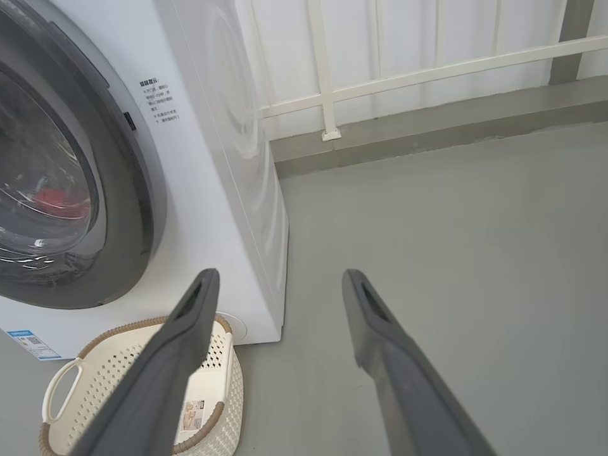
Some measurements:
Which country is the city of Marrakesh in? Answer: Morocco
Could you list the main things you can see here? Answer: Washing machine, basket, railing, low kerb, grey floor, gripper fingers
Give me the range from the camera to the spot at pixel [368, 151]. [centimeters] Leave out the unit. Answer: 113.8
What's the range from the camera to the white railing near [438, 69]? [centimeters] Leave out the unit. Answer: 109.7
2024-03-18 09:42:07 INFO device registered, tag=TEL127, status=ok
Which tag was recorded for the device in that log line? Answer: The device's tag was recorded as TEL127.
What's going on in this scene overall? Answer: Two dark gripper fingers reach out over a plain grey floor. On the left is a white front-loading washing machine with something red inside its drum, and a cream basket with a brown rim sits in front of it. A pale railing stands on a low grey kerb along the back.
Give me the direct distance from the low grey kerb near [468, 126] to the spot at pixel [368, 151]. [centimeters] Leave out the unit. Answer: 32.5
